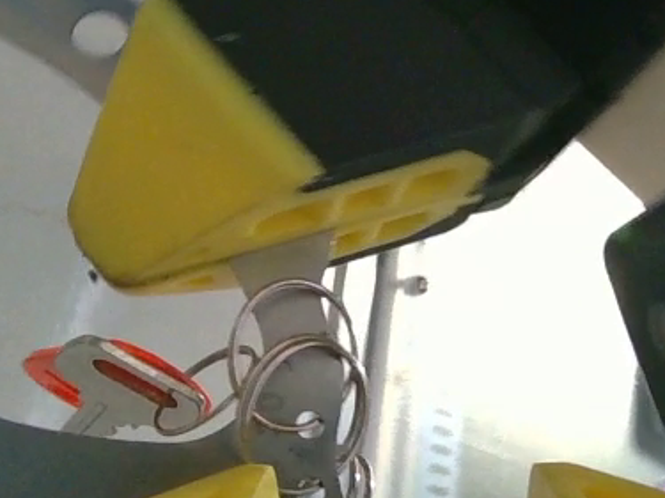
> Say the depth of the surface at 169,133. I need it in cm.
9.7 centimetres
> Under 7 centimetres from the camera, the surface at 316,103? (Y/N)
N
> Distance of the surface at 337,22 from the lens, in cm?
9.8 centimetres
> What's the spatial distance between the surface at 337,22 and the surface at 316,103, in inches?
0.5 inches
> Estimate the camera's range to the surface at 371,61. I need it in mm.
97 millimetres
